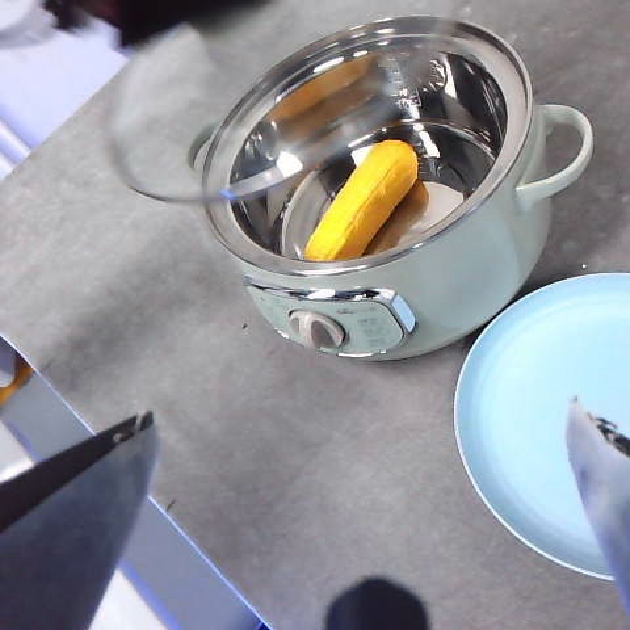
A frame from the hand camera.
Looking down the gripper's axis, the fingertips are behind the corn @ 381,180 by 0.34 m.
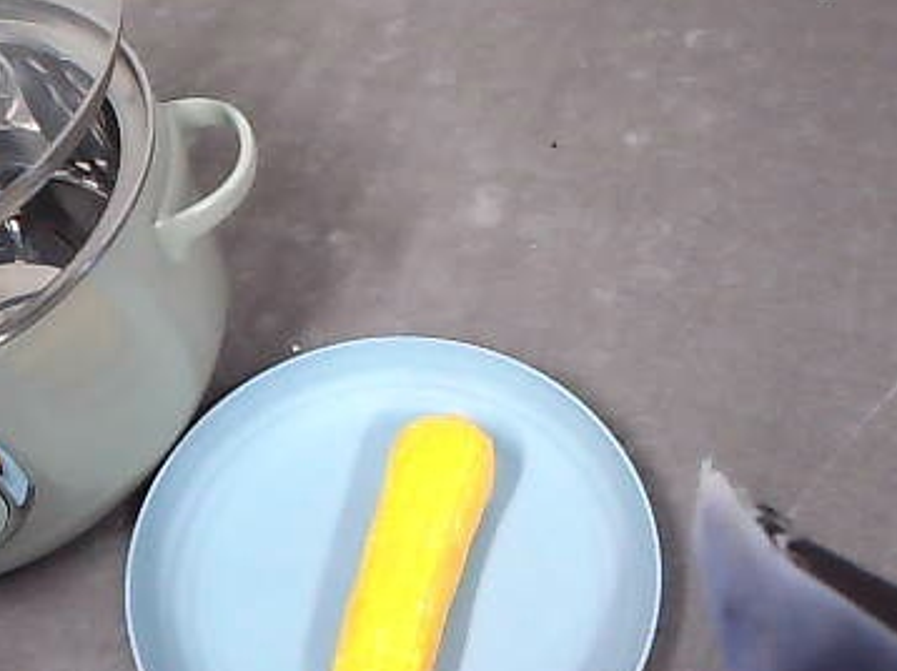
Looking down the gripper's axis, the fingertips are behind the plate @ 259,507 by 0.29 m.
